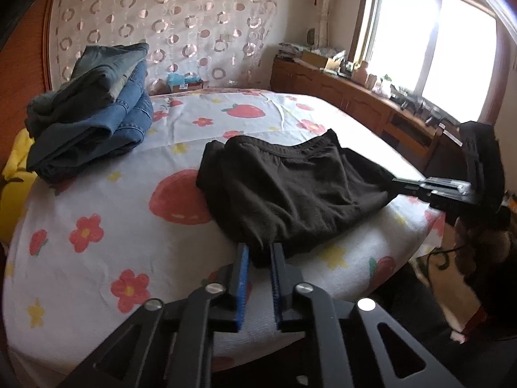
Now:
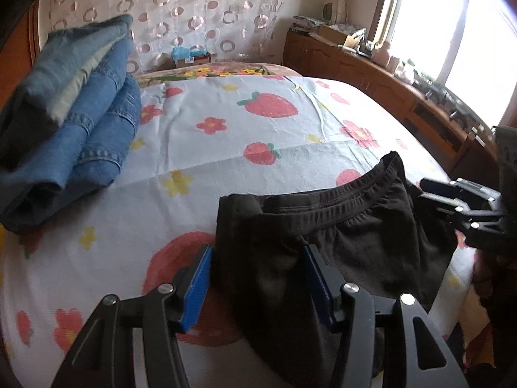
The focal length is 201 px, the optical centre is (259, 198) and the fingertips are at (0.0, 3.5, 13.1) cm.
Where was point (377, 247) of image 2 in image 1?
[311, 178]
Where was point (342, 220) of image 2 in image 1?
[284, 157]
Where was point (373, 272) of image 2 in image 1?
[308, 188]
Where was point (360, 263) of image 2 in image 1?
[297, 183]
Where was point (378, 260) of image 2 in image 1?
[312, 183]
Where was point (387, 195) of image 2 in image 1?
[321, 152]
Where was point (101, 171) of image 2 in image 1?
[134, 133]
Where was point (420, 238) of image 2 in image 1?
[348, 173]
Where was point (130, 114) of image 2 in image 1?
[148, 112]
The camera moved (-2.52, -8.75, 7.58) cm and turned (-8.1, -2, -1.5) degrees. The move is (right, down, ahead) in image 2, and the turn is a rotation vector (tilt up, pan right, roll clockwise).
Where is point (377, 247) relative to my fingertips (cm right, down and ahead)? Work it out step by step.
Match in image 1: (311, 178)
Lens distortion: too large to triangulate
Estimated depth ≈ 12.7 cm
Right of the camera ≈ 8.8 cm
Down from the camera ≈ 3.7 cm
From the fingertips = (right, down, depth) - fingertips = (8.8, 3.7, 12.7) - (0.0, 3.5, 13.1) = (8.8, 0.2, -0.4) cm
Between the fingers? no
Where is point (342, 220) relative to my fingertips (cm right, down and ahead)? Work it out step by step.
Match in image 1: (284, 157)
Lens distortion: small
Corrected for the turn = (284, 157) rotated by (8.1, 2, 1.5) degrees = (294, 127)
Parallax in y = 127 - 220 = -93 px
Pixels from centre = 127 - 198 = -71 px
Depth = (focal length * move down - pixels from centre * move ahead) / parallax = (201 * (-8.75) - (-71) * 7.58) / (-93) = (-1758.75 - (-538.18)) / (-93) = -1220.57 / (-93) = 13.1 cm
Right of the camera ≈ 5.8 cm
Down from the camera ≈ 1.6 cm
From the fingertips = (right, down, depth) - fingertips = (5.8, 1.6, 13.1) - (0.0, 3.5, 13.1) = (5.8, -1.9, 0.0) cm
Between the fingers? no
